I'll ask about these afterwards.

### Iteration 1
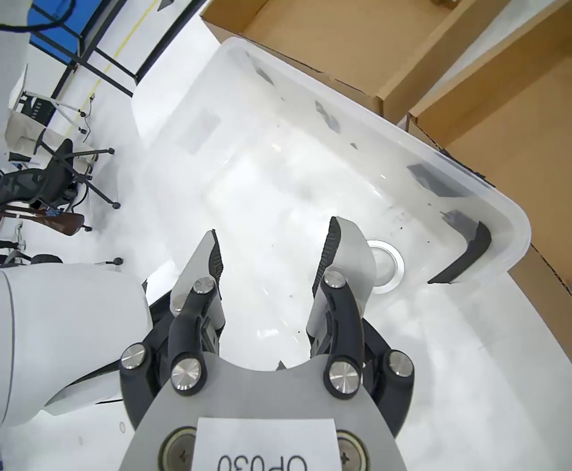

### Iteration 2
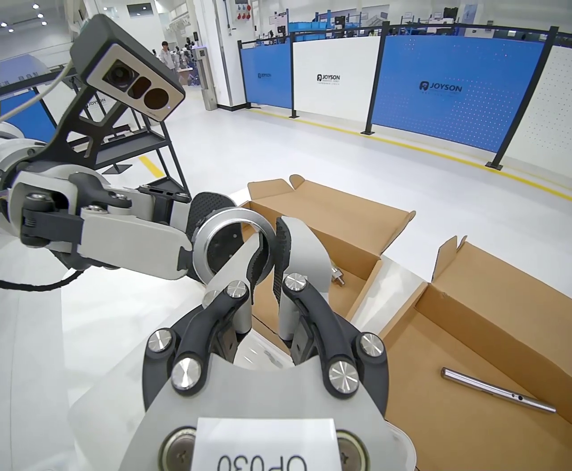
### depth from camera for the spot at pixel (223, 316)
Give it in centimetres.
approx. 7.9 cm

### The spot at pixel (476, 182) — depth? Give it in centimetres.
approx. 181.9 cm

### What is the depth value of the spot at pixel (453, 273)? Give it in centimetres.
approx. 37.1 cm

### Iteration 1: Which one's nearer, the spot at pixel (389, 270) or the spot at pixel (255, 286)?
the spot at pixel (389, 270)

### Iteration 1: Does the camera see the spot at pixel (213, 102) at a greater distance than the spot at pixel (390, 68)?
yes

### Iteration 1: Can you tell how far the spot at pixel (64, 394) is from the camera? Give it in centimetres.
approx. 27.8 cm

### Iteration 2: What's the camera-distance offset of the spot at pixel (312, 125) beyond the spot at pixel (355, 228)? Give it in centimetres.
approx. 265.0 cm

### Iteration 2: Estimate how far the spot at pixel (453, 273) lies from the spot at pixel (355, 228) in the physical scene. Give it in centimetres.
approx. 19.6 cm

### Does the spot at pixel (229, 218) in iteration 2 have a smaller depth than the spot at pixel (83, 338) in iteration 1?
yes

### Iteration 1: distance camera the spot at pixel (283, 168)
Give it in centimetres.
approx. 27.5 cm

